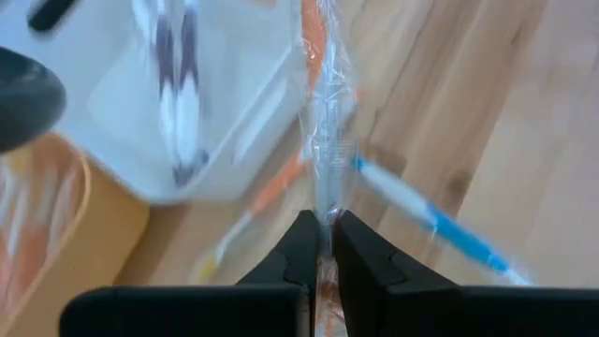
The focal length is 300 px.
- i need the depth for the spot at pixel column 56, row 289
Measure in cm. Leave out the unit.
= 17.1
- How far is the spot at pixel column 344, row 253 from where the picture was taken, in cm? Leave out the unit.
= 8.3
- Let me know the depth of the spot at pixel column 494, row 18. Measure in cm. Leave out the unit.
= 23.4
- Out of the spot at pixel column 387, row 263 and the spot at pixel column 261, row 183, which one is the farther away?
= spot at pixel column 261, row 183
